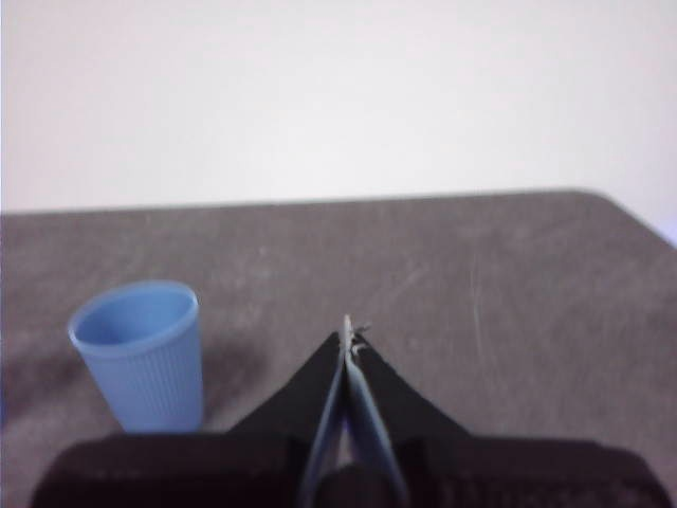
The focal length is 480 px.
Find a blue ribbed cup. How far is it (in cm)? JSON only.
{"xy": [134, 333], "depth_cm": 37.9}
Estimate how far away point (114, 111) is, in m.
0.723
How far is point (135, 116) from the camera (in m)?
0.728
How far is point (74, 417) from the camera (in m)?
0.390
